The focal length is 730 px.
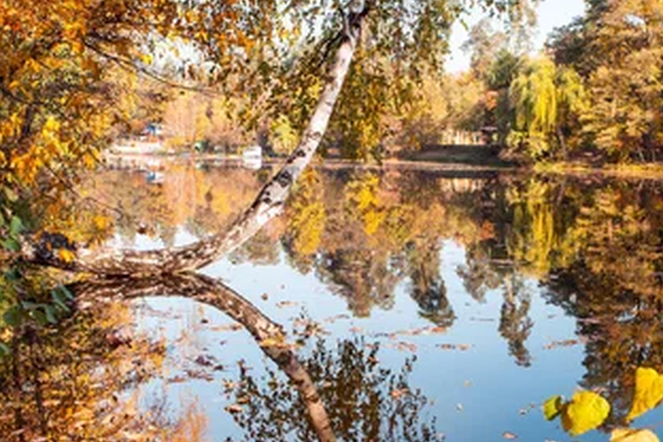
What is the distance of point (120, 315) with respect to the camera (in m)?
9.87

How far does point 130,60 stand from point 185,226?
14088 millimetres

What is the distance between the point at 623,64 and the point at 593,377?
44085 millimetres

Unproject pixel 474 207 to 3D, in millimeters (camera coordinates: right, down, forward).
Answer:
(5143, -495, 25822)

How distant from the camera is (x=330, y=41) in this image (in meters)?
11.0

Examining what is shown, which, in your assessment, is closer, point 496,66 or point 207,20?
point 207,20

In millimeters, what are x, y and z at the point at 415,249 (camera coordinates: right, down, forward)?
(1850, 621, 15932)

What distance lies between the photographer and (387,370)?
7.43 m

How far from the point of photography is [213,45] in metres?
6.08

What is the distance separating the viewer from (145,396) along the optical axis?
266 inches

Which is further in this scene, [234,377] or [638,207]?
[638,207]

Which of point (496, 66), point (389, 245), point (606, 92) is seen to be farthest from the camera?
point (496, 66)

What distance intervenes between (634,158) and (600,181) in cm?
1497

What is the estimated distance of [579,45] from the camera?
5714cm

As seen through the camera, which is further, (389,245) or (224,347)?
(389,245)

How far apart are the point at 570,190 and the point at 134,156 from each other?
2181 inches

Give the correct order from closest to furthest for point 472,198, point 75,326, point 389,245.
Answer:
point 75,326 < point 389,245 < point 472,198

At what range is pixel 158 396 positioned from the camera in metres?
6.78

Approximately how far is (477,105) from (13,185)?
2454 inches

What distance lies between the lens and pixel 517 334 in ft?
29.4

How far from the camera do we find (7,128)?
531cm

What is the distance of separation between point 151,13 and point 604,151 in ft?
176

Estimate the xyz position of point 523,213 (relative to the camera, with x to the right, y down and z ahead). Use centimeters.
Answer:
(626, -24, 2328)
